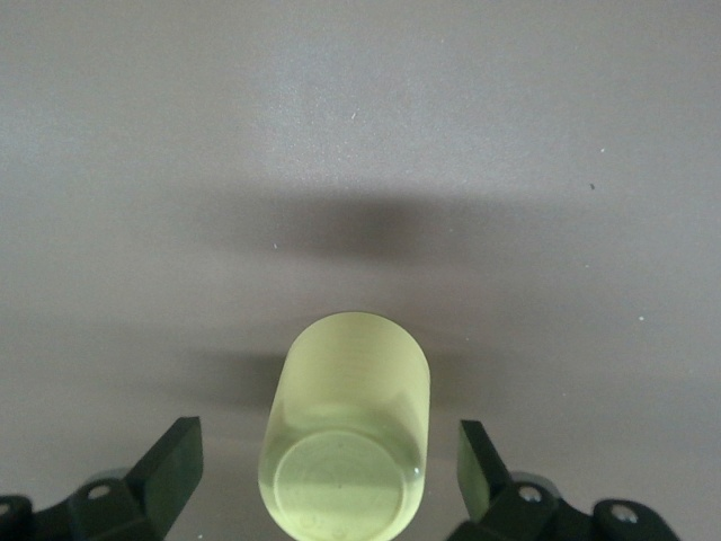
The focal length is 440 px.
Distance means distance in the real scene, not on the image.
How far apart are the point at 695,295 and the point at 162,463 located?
0.777ft

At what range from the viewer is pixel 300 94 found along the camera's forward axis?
201mm

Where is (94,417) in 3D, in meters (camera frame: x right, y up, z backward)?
(-0.148, -0.080, -0.237)

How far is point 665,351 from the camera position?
21.3cm

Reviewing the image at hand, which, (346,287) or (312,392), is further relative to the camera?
(346,287)

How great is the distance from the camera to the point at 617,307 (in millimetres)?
211

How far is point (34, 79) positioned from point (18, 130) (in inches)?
1.01

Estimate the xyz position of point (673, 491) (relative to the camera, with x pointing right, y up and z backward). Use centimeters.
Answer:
(16.2, -11.5, -22.6)

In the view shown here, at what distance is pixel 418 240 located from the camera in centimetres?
21.0

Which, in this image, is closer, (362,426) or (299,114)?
(362,426)

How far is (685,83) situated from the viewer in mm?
192

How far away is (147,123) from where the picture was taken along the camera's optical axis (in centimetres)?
20.7

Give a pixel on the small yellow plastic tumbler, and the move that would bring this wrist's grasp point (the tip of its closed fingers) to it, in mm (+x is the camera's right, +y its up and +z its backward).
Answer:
(344,445), offset (5, 4, 25)

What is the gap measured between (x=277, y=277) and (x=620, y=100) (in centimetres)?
17.9

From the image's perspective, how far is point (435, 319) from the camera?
21.7 centimetres

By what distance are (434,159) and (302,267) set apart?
0.082 m

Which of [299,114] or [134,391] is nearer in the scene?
[299,114]

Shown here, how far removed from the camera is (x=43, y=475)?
24.5 cm
